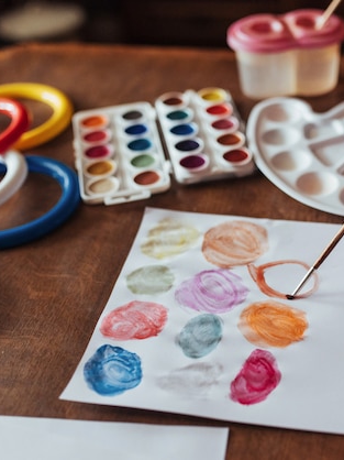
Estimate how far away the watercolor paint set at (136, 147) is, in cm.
81.2
